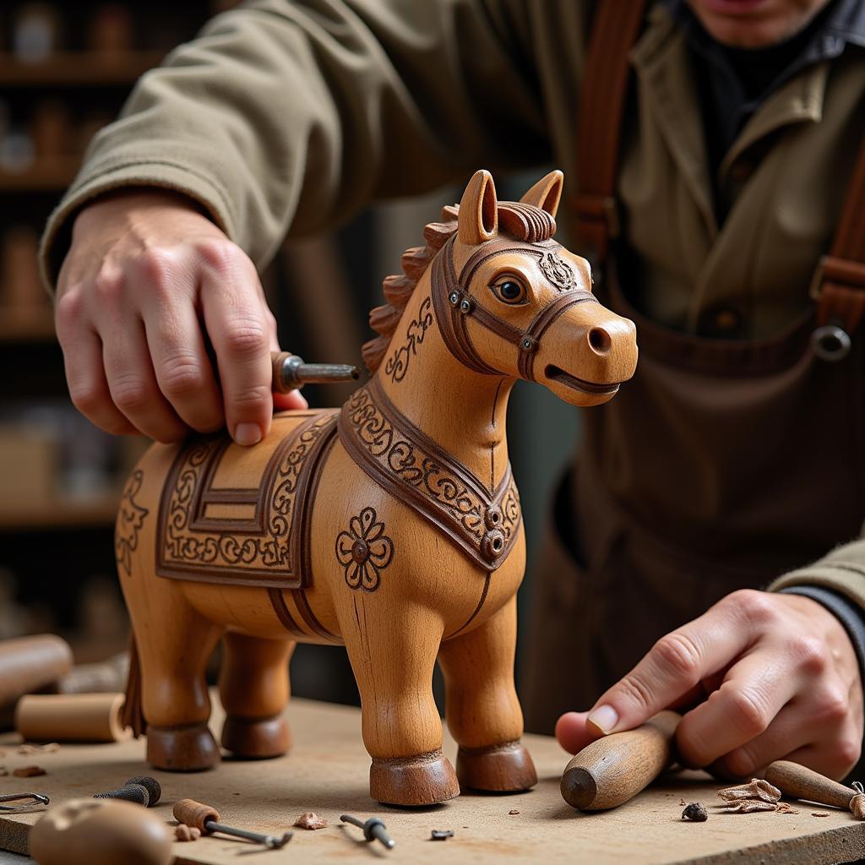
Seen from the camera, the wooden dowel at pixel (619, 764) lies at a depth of 31 inches.
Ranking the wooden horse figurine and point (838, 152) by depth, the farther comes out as point (838, 152).
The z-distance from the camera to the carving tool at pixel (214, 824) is 30 inches.
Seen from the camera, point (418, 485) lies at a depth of 31 inches.
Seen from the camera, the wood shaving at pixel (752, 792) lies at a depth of 32 inches.
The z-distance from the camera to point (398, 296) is 33 inches.
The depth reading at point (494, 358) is 30 inches.
